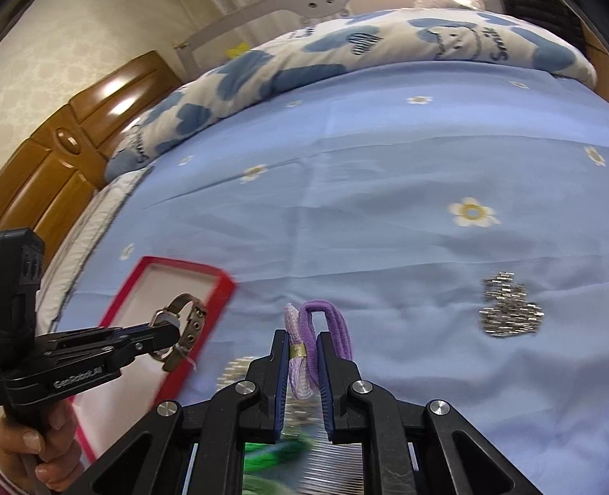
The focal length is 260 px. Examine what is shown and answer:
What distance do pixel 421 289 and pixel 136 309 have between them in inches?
14.42

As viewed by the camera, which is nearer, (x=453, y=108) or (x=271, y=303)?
(x=271, y=303)

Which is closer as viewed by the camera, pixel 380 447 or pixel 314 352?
pixel 380 447

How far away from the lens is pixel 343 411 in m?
0.064

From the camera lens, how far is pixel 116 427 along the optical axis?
183 millimetres

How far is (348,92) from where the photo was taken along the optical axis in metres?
0.517

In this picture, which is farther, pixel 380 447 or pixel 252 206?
pixel 252 206

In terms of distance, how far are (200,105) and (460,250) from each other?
853 millimetres

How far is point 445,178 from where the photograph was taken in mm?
251

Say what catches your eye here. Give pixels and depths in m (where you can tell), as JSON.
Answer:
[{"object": "blue-patterned quilt", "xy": [336, 53], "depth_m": 0.551}, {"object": "silver chain", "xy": [509, 313]}, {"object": "wooden headboard", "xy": [57, 161]}, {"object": "purple hair tie", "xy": [307, 326]}, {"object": "watch", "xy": [182, 327]}, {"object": "box", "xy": [227, 283], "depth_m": 0.253}]

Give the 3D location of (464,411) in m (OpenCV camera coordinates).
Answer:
(0.104, 0.102, 0.115)

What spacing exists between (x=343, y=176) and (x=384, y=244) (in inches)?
4.84

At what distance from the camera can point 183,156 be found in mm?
675

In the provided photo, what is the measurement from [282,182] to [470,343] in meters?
0.302

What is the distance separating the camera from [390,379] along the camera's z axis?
15.2 centimetres

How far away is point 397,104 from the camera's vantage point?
402mm

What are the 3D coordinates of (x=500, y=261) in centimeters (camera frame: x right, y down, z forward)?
(16.7, 0.7, 17.2)

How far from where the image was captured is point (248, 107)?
0.730 metres
